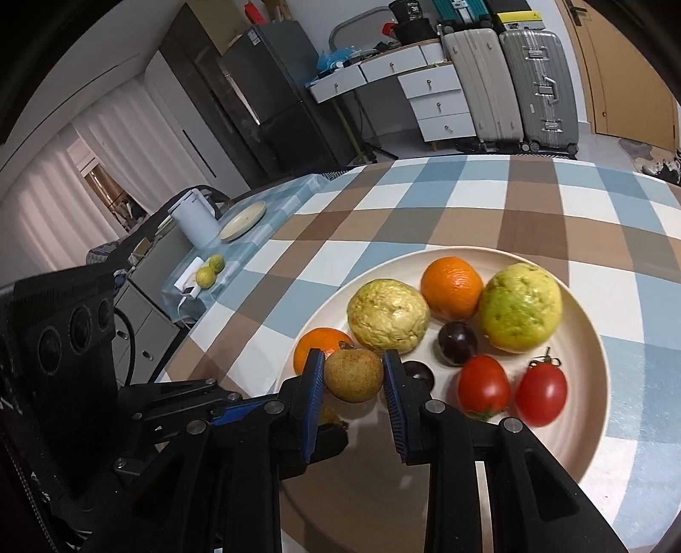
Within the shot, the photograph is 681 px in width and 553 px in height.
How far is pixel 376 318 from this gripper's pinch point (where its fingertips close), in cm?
3.0

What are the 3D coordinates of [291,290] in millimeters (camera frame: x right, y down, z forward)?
(-66, -5, 278)

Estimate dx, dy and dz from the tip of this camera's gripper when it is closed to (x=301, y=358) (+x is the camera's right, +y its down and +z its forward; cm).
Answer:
(-3.3, 0.3, 2.6)

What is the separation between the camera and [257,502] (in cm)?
4.1

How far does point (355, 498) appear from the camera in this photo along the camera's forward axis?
11.6 cm

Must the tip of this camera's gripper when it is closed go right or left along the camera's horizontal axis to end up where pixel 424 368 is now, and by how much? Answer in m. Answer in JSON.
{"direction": "right", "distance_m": 0.038}

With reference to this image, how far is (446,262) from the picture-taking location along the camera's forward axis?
0.497 feet

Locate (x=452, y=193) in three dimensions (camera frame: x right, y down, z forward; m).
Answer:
(0.117, -0.119, 0.276)

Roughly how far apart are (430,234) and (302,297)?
141mm

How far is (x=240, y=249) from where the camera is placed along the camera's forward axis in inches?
26.98

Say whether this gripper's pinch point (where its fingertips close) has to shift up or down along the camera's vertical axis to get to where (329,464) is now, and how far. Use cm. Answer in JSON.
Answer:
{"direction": "down", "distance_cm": 6.9}

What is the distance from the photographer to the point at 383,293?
148 mm

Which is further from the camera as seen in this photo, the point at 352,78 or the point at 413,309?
the point at 352,78

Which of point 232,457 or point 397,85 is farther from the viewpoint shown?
point 397,85

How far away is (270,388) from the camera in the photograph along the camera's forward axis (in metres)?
0.200

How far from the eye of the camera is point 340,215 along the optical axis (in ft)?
1.149

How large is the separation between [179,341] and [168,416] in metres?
1.277

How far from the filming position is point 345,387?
0.345 feet

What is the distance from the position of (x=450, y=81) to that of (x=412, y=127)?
758mm

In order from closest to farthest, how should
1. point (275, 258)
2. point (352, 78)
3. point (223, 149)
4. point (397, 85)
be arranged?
point (275, 258)
point (352, 78)
point (397, 85)
point (223, 149)

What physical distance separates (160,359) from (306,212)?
1165 mm

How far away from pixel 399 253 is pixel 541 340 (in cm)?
15.9

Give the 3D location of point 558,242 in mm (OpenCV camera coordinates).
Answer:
(174, -44, 168)

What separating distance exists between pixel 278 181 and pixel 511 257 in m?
2.592

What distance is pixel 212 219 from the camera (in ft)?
3.051

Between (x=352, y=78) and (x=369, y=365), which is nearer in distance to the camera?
(x=369, y=365)

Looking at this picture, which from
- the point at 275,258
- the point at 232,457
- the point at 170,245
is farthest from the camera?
the point at 170,245
